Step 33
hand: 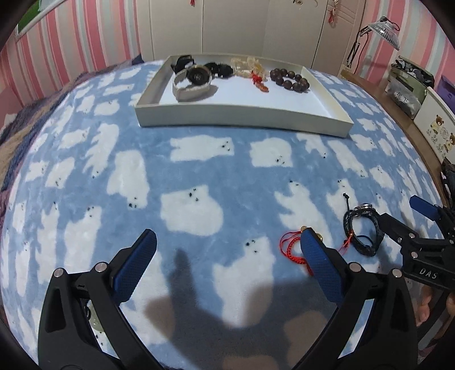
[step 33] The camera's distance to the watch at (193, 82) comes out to 10.9 inches.
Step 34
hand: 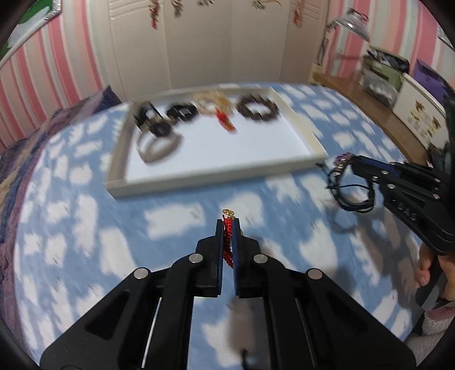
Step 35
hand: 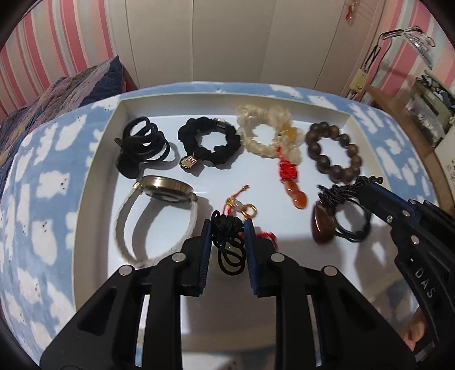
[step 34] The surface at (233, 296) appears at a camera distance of 6.0 inches.
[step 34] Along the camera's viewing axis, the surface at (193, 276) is 2.7 inches out.
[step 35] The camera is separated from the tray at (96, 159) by 5.1 inches.
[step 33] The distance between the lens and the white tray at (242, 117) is 8.5 inches.
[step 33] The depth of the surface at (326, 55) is 35.8 inches.
